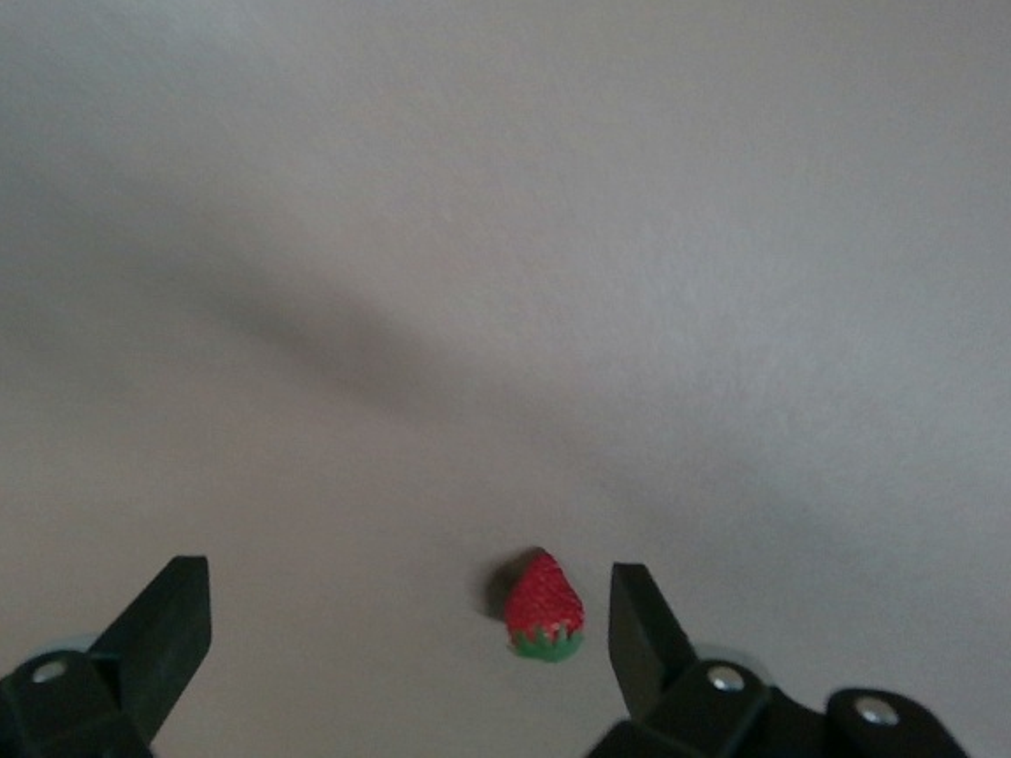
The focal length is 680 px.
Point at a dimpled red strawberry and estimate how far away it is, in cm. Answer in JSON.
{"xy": [544, 612], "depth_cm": 25.9}
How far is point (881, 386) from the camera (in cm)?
26.4
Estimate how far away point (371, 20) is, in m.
0.228
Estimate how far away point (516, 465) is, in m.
0.263
